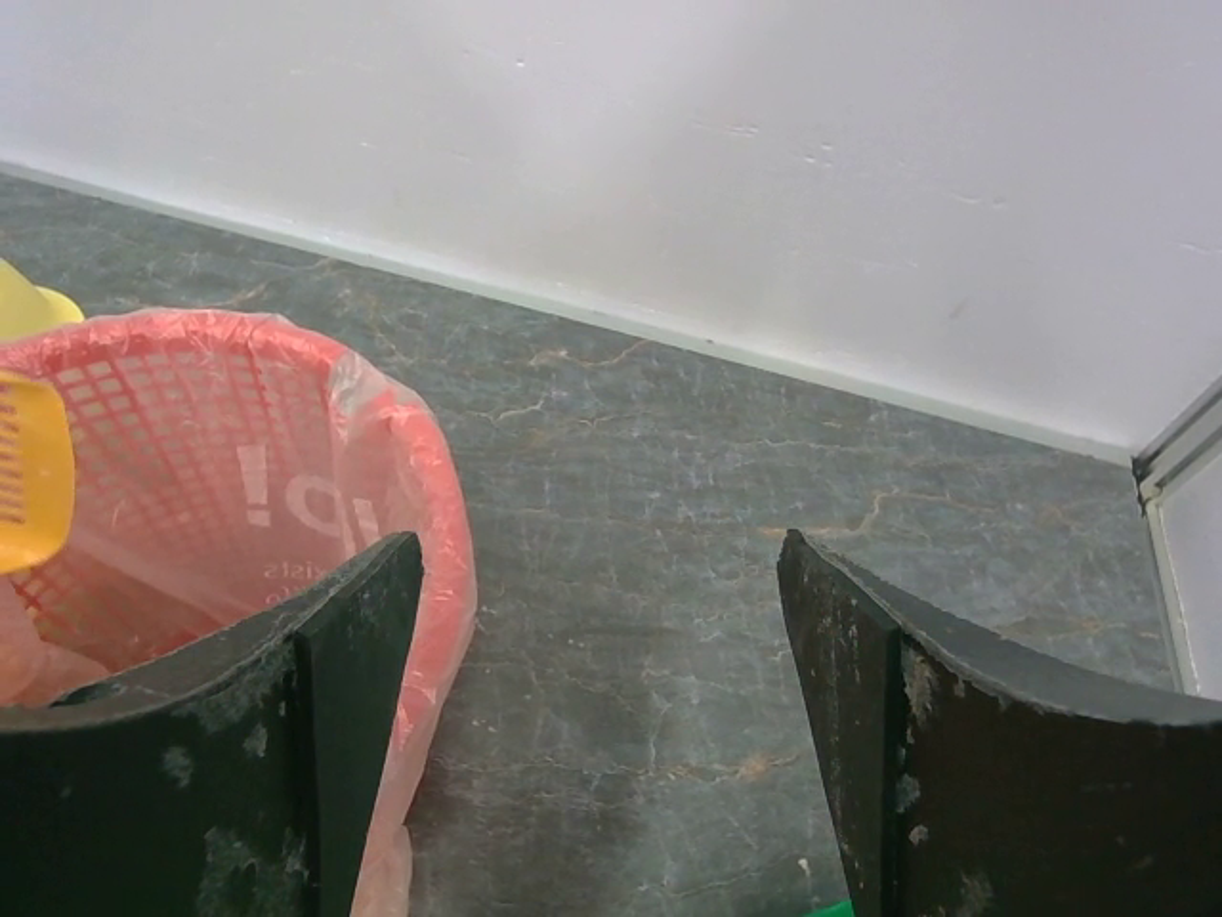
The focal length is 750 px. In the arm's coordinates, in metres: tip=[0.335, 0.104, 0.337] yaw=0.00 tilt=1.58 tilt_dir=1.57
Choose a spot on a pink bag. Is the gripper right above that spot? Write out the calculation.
Pink bag: pixel (249, 453)
Spot straight below the gripper: (556, 879)
Gap right in the picture ≈ -0.152 m
Gap up in the picture ≈ 0.143 m
Picture right, in the arm's axes = (cos(yaw), sin(yaw)) = (cos(0.00), sin(0.00)) = (1.000, 0.000)
Picture up, in the arm's axes = (-sin(yaw), cos(yaw)) = (0.000, 1.000)
Move = gap right × picture right + gap up × picture up = -0.152 × (1.000, 0.000) + 0.143 × (0.000, 1.000) = (-0.152, 0.143) m
Target = tip + move = (0.335, 0.104) + (-0.152, 0.143) = (0.183, 0.247) m
Distance to move = √((-0.152)² + 0.143²) = 0.209 m
Lined up (within 0.02 m)? 0.209 ≥ 0.02, so no
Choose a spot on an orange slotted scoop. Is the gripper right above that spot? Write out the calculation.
Orange slotted scoop: pixel (35, 440)
Spot straight below the gripper: (556, 879)
Gap right in the picture ≈ -0.184 m
Gap up in the picture ≈ 0.083 m
Picture right, in the arm's axes = (cos(yaw), sin(yaw)) = (cos(0.00), sin(0.00)) = (1.000, 0.000)
Picture up, in the arm's axes = (-sin(yaw), cos(yaw)) = (0.000, 1.000)
Move = gap right × picture right + gap up × picture up = -0.184 × (1.000, 0.000) + 0.083 × (0.000, 1.000) = (-0.184, 0.083) m
Target = tip + move = (0.335, 0.104) + (-0.184, 0.083) = (0.151, 0.187) m
Distance to move = √((-0.184)² + 0.083²) = 0.202 m
Lined up (within 0.02 m)? 0.202 ≥ 0.02, so no
